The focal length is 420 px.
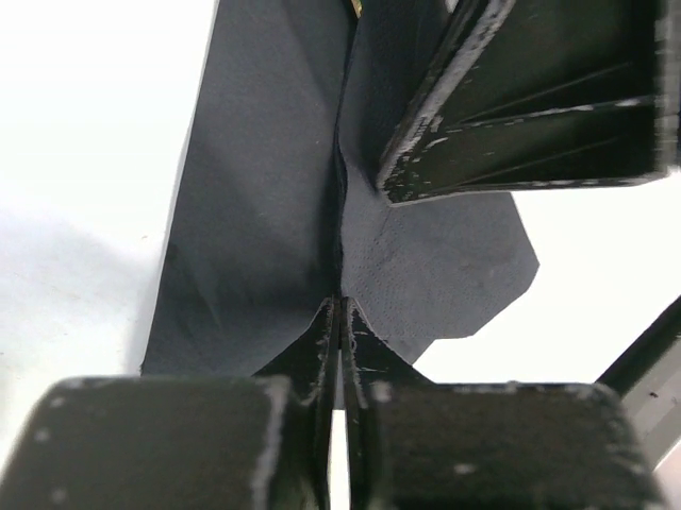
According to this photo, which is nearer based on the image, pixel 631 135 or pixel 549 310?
pixel 631 135

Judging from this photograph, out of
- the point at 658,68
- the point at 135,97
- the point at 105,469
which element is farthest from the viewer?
the point at 135,97

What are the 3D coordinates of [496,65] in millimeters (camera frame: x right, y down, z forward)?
(39, -49, 106)

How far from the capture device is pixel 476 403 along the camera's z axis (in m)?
0.033

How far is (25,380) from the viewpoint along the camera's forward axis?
122 millimetres

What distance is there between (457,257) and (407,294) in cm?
2.7

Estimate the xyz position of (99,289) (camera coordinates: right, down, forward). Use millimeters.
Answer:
(-73, 9, 124)

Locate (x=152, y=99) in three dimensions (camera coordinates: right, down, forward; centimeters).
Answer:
(-5.4, -4.5, 11.6)

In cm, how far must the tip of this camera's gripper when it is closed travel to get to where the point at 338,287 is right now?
1.1

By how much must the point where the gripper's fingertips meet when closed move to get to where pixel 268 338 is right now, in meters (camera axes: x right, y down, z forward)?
(-0.026, 0.012, 0.004)

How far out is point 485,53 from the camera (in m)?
0.104

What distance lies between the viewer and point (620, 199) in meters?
0.227

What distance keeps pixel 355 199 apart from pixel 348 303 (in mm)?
39

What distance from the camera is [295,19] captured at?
126 mm

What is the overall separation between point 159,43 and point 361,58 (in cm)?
6.2

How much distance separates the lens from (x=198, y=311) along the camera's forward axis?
0.456ft

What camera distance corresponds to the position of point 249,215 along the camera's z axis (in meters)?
0.137

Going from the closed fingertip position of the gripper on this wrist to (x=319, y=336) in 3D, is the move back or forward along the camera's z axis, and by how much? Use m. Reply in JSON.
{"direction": "back", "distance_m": 0.044}

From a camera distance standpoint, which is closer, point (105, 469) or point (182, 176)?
point (105, 469)

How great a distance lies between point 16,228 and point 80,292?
0.077 feet

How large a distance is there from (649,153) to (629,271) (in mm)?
183

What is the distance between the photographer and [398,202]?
146mm

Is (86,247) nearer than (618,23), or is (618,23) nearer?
(618,23)

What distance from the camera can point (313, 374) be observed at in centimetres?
8.2

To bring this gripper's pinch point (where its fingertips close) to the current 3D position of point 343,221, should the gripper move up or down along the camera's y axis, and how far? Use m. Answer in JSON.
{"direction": "up", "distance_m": 0.031}

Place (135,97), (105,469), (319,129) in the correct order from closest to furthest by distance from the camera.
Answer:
(105,469)
(135,97)
(319,129)

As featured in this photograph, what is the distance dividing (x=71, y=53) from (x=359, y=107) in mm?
84
